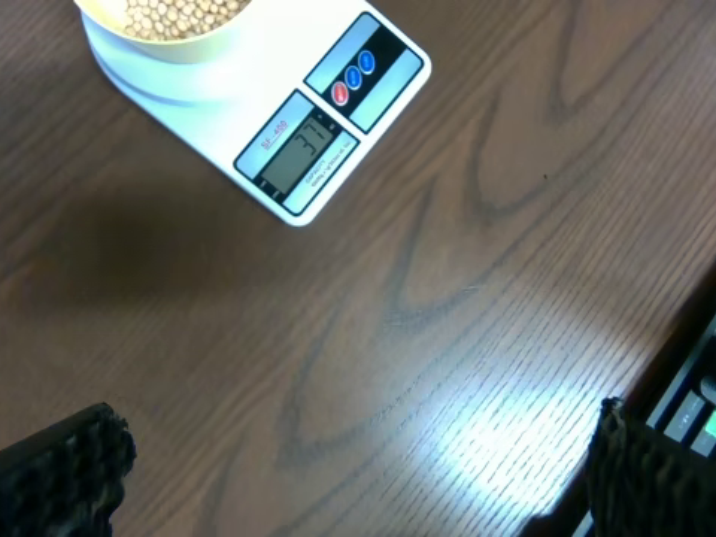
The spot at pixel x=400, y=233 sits 33.7 cm from the camera.
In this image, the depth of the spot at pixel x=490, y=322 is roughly 33.3 cm.
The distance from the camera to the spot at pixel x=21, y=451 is 7.4 cm.
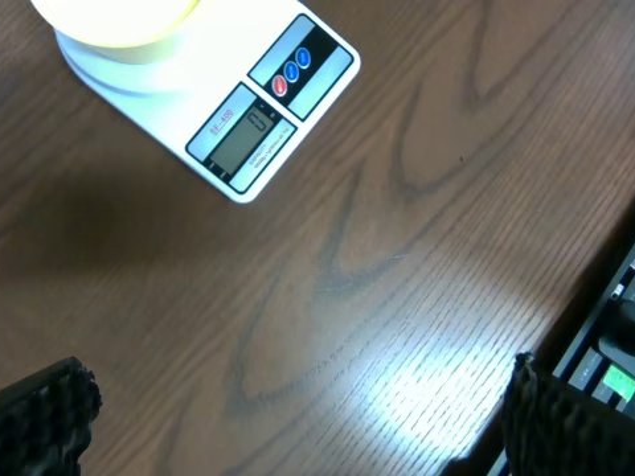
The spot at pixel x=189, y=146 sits 31.2 cm from the camera.
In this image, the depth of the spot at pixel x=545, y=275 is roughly 34.7 cm.
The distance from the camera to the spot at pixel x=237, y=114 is 31.9 cm.
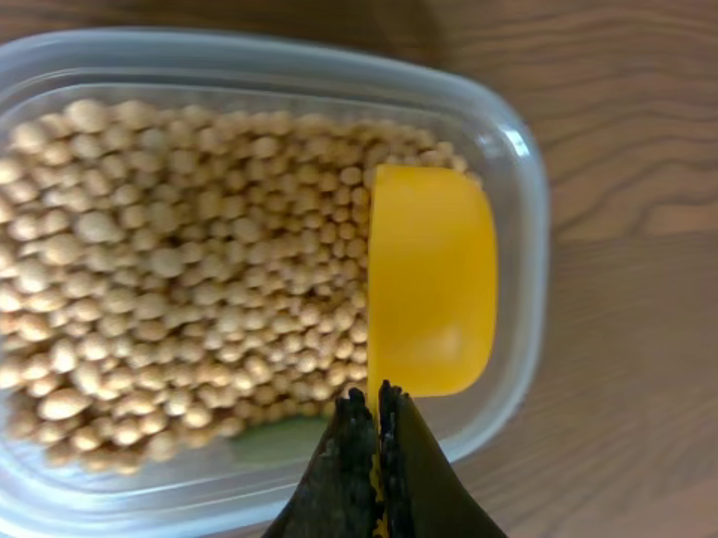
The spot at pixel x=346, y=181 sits 15.0 cm from the camera.
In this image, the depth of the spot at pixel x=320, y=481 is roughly 6.4 cm.
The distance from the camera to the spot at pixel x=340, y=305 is 15.5 cm.
